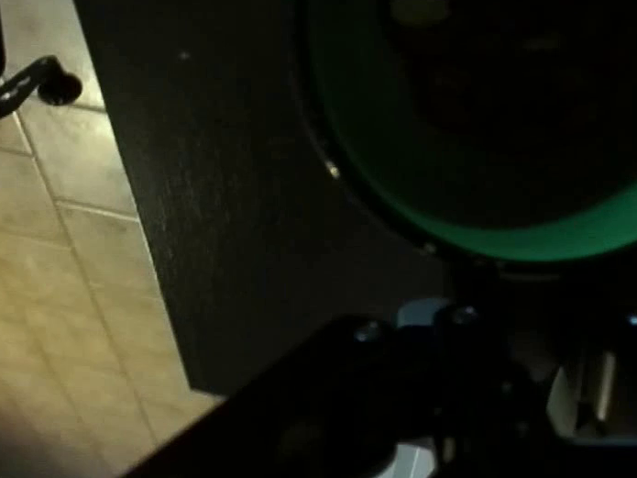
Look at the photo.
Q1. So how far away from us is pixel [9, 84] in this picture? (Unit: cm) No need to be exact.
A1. Somewhere near 54 cm.

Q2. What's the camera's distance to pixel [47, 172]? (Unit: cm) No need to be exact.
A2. 173 cm.

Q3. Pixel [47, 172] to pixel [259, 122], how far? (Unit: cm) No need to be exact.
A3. Just about 152 cm.

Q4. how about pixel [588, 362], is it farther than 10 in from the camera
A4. no

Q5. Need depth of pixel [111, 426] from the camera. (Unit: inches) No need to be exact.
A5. The depth is 112 in.

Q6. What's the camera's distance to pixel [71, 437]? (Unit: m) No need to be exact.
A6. About 3.07 m from the camera.

